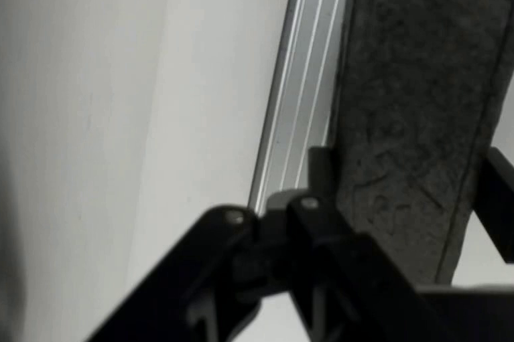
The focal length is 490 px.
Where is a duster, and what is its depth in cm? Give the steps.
Pixel: (421, 61)
Edge pixels: (333, 102), (495, 127)
Size in pixels = √((495 - 333)² + (127 - 102)²) = 164 px
True size ≈ 5.2 cm
Depth = focal length × true size / size in pixels = 490 × 5.2 / 164 = 15.5 cm
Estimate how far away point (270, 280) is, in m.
0.118
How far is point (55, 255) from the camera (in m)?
0.712
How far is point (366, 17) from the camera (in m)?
0.148
